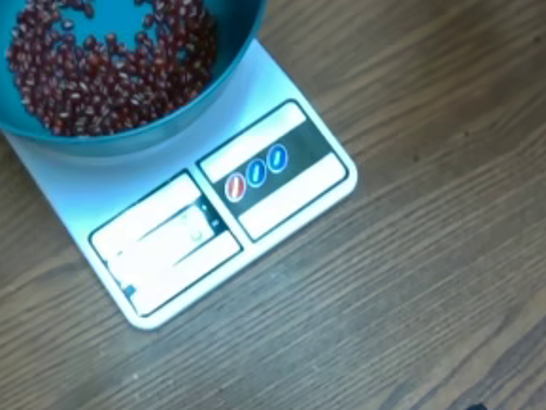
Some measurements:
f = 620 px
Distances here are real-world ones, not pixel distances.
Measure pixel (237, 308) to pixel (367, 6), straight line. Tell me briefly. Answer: The distance is about 8.2 inches.
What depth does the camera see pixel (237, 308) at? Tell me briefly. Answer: About 13.6 inches.
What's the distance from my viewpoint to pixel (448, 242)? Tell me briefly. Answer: Maybe 14.5 inches.
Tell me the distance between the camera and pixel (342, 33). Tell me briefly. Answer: Maybe 15.8 inches.
